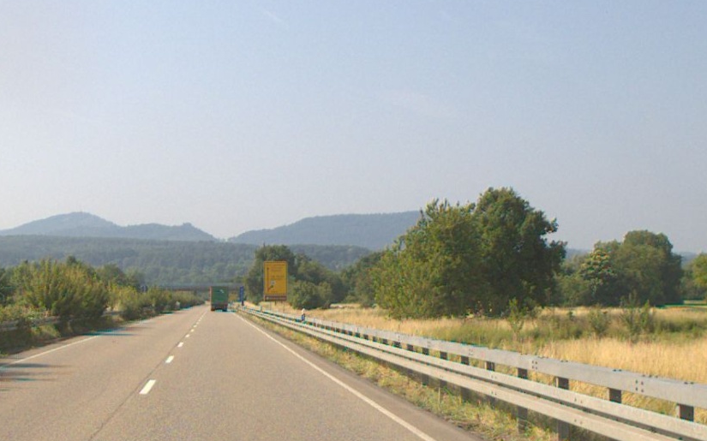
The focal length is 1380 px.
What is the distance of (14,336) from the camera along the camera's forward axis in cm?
4464

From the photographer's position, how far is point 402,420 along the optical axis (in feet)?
59.7

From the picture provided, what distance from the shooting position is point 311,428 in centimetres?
1697

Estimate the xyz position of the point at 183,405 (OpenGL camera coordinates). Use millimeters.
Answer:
(-2476, -2578, -20041)

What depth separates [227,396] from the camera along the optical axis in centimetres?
2239

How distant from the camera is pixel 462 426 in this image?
692 inches

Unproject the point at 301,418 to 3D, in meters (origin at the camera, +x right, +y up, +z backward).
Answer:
(-0.70, -2.51, -18.32)

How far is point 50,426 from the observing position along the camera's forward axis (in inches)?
637

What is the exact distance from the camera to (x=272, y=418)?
1834 cm

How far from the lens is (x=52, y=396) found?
2129cm

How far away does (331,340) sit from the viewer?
145 feet

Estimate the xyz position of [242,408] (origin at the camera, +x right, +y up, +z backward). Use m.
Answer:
(-1.57, -2.54, -19.42)
